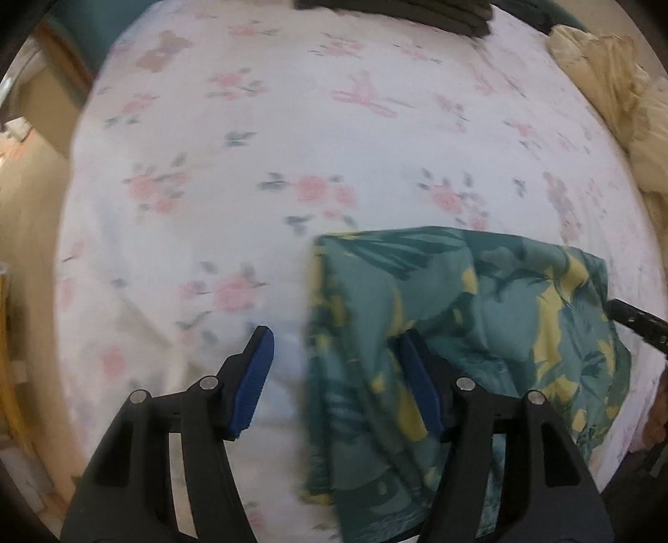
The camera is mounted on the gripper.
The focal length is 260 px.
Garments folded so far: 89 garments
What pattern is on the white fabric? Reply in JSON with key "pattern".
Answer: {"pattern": "floral"}
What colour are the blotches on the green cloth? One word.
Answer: Yellow
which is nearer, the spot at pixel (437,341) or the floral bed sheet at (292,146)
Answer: spot at pixel (437,341)
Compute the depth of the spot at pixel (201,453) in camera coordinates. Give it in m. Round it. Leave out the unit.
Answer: 0.05
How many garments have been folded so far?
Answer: So far, 89 garments have been folded.
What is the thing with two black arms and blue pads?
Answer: It is a gripper.
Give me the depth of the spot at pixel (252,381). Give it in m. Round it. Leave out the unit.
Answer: 0.08
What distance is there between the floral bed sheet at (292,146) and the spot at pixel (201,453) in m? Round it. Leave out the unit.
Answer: 0.17
